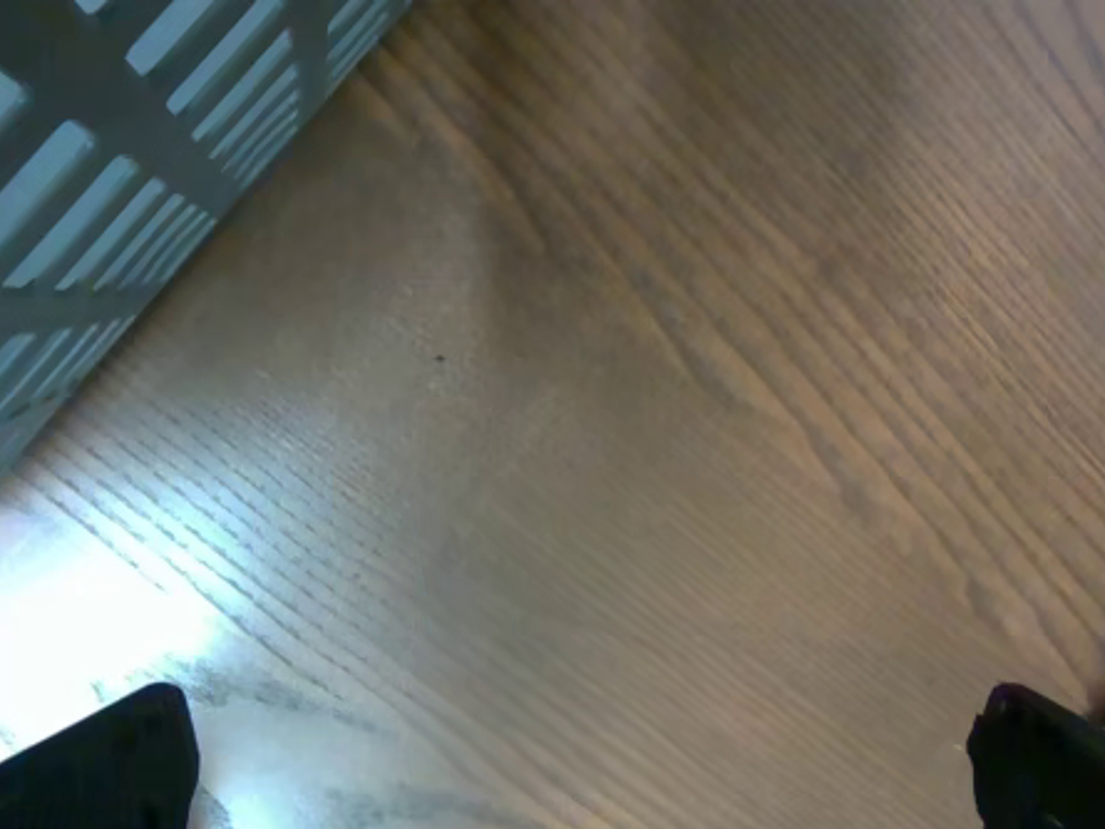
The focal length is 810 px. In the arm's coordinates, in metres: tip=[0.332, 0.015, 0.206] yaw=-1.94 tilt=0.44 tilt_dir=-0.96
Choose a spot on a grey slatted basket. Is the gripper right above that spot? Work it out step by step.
Grey slatted basket: pixel (28, 140)
Spot straight below the gripper: (427, 483)
Error right in the picture ≈ -0.067 m
Error up in the picture ≈ 0.074 m
Picture right, in the arm's axes = (cos(yaw), sin(yaw)) = (cos(-1.94), sin(-1.94)) = (-0.361, -0.933)
Picture up, in the arm's axes = (-sin(yaw), cos(yaw)) = (0.933, -0.361)
Move = error right × picture right + error up × picture up = -0.067 × (-0.361, -0.933) + 0.074 × (0.933, -0.361) = (0.093, 0.036) m
Target = tip + move = (0.332, 0.015) + (0.093, 0.036) = (0.425, 0.051) m
Distance to move = √(0.093² + 0.036²) = 0.100 m
Lined up (within 0.02 m)? 0.100 ≥ 0.02, so no
